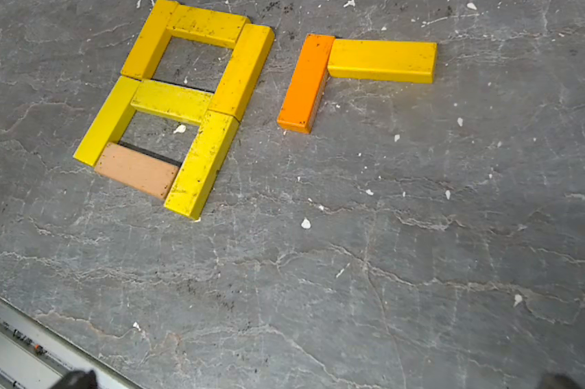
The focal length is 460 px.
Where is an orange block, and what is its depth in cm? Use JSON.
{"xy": [313, 64], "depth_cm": 40.7}
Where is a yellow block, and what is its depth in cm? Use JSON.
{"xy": [193, 184], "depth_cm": 39.1}
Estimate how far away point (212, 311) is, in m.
0.357
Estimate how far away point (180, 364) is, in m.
0.347
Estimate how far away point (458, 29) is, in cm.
39.5
